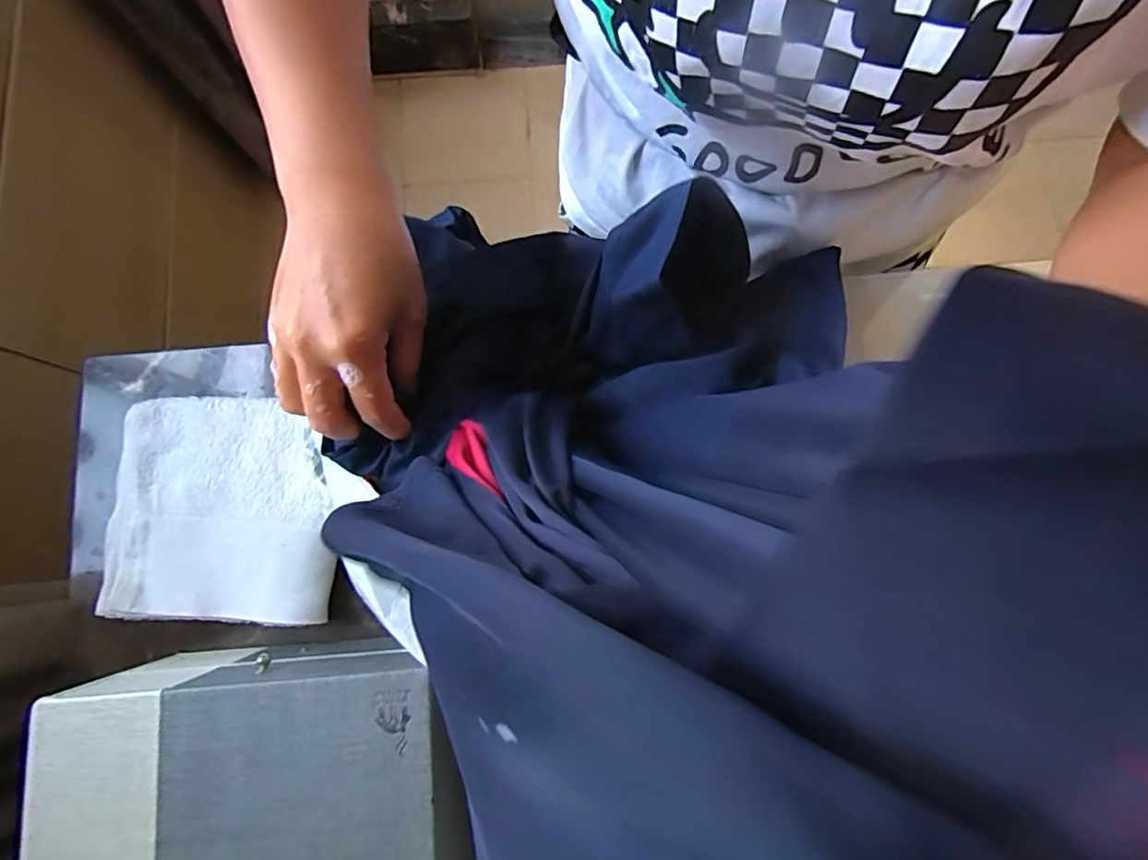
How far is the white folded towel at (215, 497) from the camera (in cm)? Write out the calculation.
Opposite edges: (104, 558), (336, 558)
Physical span ≈ 19.9 cm
Apparent span = 336 - 104 = 232 px
Focal length ≈ 570 px
Depth = focal length × physical span / apparent span = 570 × 19.9 / 232 = 48.9 cm
